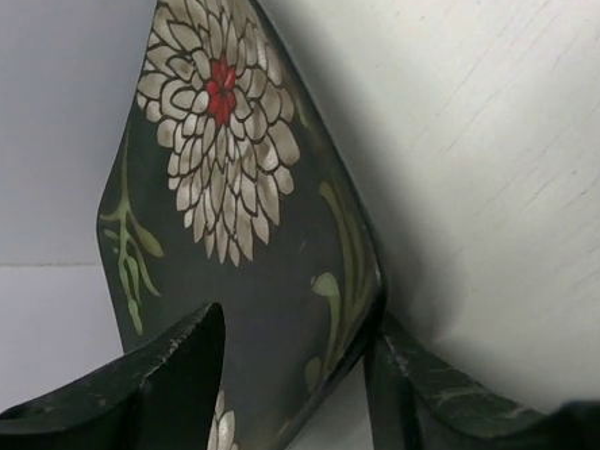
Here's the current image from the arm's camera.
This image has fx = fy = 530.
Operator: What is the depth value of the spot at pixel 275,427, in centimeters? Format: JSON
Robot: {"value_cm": 16.6}
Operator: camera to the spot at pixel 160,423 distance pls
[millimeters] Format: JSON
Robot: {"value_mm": 90}
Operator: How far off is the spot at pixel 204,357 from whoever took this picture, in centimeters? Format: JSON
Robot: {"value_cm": 12.5}
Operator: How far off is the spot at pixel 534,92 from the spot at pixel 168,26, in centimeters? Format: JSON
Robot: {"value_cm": 17.9}
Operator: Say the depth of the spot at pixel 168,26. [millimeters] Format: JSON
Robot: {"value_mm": 241}
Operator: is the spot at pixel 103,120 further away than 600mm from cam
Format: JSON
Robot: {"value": false}
